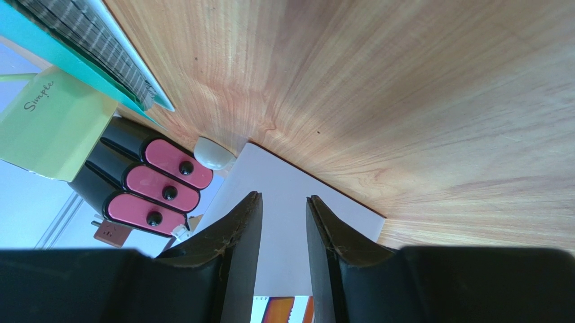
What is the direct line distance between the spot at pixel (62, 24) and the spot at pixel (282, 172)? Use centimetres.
Around 16.5 cm, point to point.

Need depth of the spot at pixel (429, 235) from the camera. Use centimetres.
About 24.1 cm.

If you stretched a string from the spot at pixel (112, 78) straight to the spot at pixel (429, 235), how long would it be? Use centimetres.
I get 25.9 cm.

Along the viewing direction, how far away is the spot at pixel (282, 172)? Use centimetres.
Estimated at 24.1 cm.

